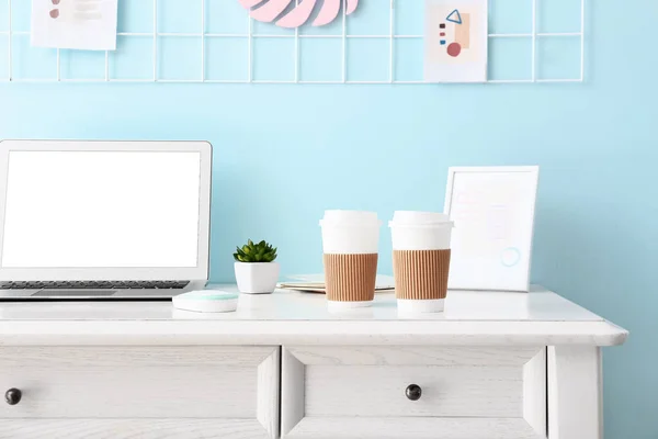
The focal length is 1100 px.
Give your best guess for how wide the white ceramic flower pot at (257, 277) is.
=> About 0.2 feet across.
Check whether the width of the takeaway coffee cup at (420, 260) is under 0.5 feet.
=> yes
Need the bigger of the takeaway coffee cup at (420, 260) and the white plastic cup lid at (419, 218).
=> The takeaway coffee cup wins.
